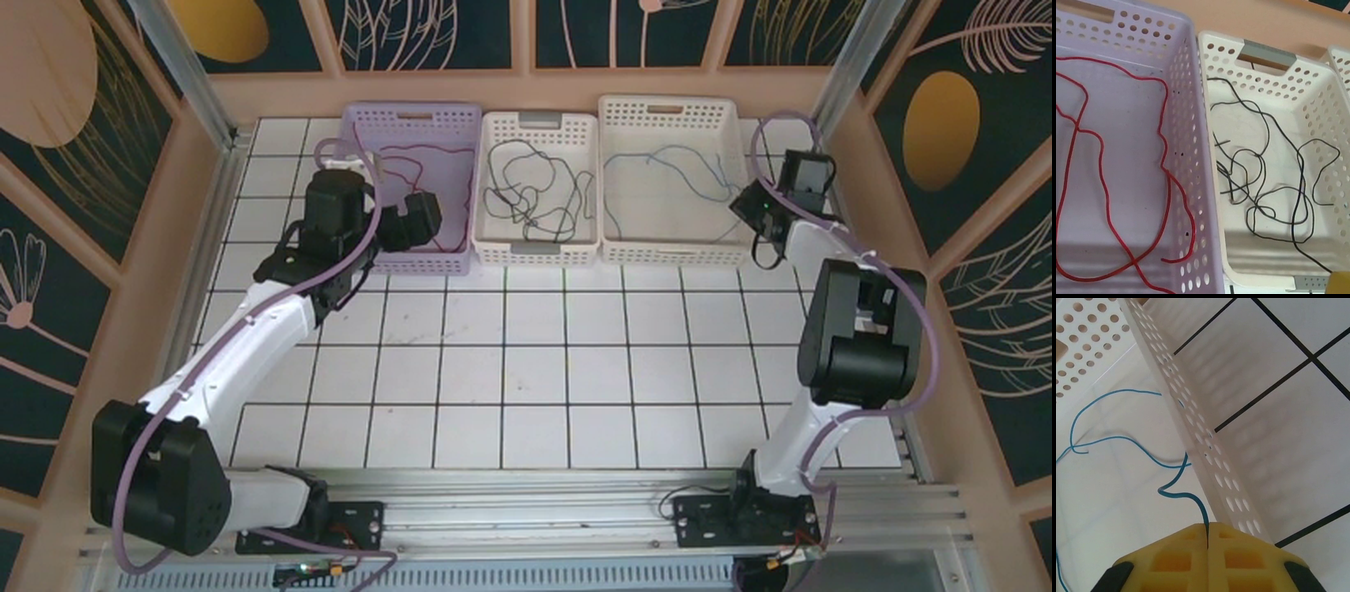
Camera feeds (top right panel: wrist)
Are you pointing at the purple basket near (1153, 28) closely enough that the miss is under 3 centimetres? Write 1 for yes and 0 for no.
0
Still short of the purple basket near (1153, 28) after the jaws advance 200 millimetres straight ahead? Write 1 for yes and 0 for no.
1
